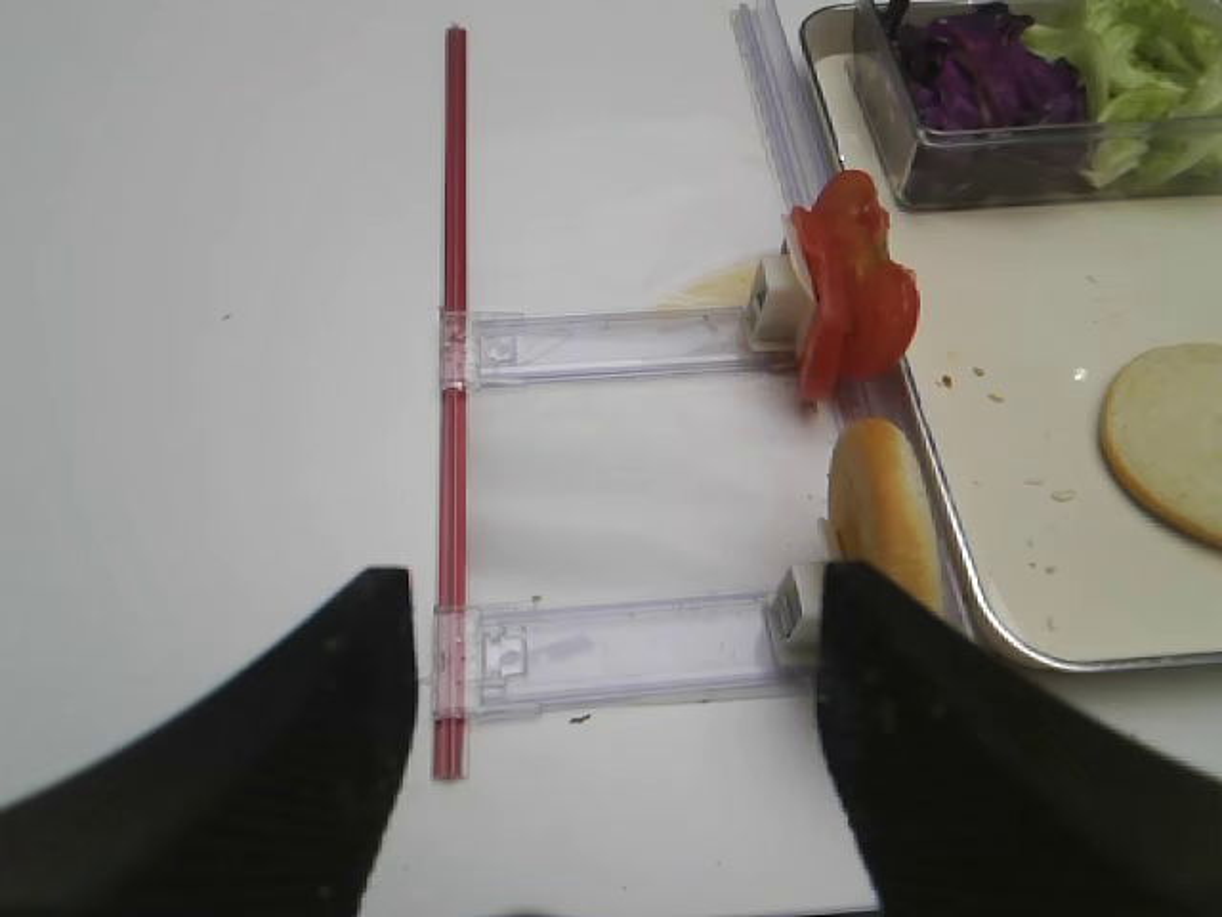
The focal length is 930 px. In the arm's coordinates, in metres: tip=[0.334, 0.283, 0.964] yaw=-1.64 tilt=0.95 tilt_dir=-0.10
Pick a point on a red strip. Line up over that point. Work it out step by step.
Red strip: at (451, 539)
Going straight down, the gripper lands at: (583, 866)
Gap right in the image ~ -0.051 m
Gap up in the image ~ 0.113 m
Image right, in the arm's axes = (cos(yaw), sin(yaw)) = (cos(-1.64), sin(-1.64)) = (-0.069, -0.998)
Image up, in the arm's axes = (-sin(yaw), cos(yaw)) = (0.998, -0.069)
Move = gap right * image right + gap up * image up = -0.051 * (-0.069, -0.998) + 0.113 * (0.998, -0.069) = (0.116, 0.043) m
Target = tip + move = (0.334, 0.283) + (0.116, 0.043) = (0.450, 0.326) m
Distance to move = sqrt(0.116**2 + 0.043**2) = 0.124 m
Lined up already (within 0.02 m)? 0.124 >= 0.02, so no
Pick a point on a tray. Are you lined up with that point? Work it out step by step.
Tray: at (1041, 297)
Going straight down, the gripper lands at: (583, 866)
Gap right in the image ~ 0.205 m
Gap up in the image ~ 0.234 m
Image right, in the arm's axes = (cos(yaw), sin(yaw)) = (cos(-1.64), sin(-1.64)) = (-0.069, -0.998)
Image up, in the arm's axes = (-sin(yaw), cos(yaw)) = (0.998, -0.069)
Move = gap right * image right + gap up * image up = 0.205 * (-0.069, -0.998) + 0.234 * (0.998, -0.069) = (0.219, -0.221) m
Target = tip + move = (0.334, 0.283) + (0.219, -0.221) = (0.553, 0.062) m
Distance to move = sqrt(0.219**2 + (-0.221)**2) = 0.311 m
Lined up (within 0.02 m)? 0.311 >= 0.02, so no
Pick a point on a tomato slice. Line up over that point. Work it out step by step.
Tomato slice: at (863, 325)
Going straight down, the gripper lands at: (583, 866)
Gap right in the image ~ 0.104 m
Gap up in the image ~ 0.181 m
Image right, in the arm's axes = (cos(yaw), sin(yaw)) = (cos(-1.64), sin(-1.64)) = (-0.069, -0.998)
Image up, in the arm's axes = (-sin(yaw), cos(yaw)) = (0.998, -0.069)
Move = gap right * image right + gap up * image up = 0.104 * (-0.069, -0.998) + 0.181 * (0.998, -0.069) = (0.173, -0.116) m
Target = tip + move = (0.334, 0.283) + (0.173, -0.116) = (0.507, 0.167) m
Distance to move = sqrt(0.173**2 + (-0.116)**2) = 0.208 m
Lined up already (within 0.02 m)? 0.208 >= 0.02, so no
